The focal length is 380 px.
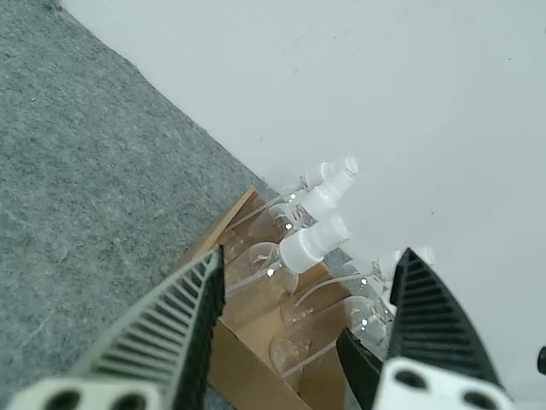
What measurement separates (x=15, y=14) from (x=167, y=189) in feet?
0.84

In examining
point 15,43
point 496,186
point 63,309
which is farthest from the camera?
point 496,186

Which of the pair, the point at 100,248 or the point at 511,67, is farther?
the point at 511,67

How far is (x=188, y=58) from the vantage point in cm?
51.9

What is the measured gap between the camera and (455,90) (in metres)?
0.50

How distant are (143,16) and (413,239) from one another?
0.51 metres

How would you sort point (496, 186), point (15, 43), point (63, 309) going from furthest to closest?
point (496, 186) > point (15, 43) > point (63, 309)

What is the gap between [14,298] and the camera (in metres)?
0.24

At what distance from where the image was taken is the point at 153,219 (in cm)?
38.2

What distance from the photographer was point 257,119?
0.56 m

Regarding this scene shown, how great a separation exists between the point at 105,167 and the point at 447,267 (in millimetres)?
544

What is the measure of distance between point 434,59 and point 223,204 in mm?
322

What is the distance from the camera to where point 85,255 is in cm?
29.8

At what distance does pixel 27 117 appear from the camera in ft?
1.14

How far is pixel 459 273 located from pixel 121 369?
2.184 ft

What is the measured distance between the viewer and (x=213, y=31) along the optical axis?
49.7 centimetres

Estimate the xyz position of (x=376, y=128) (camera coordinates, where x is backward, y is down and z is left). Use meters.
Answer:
(-0.541, -0.112, -0.148)

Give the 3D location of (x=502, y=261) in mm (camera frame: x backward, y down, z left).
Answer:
(-623, 86, -371)

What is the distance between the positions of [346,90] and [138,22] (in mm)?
285

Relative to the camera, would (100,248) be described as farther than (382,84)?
No

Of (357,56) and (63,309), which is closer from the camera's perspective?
(63,309)

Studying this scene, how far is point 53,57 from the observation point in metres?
0.42

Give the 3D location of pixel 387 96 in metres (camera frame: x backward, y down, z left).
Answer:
(-0.516, -0.150, -0.155)
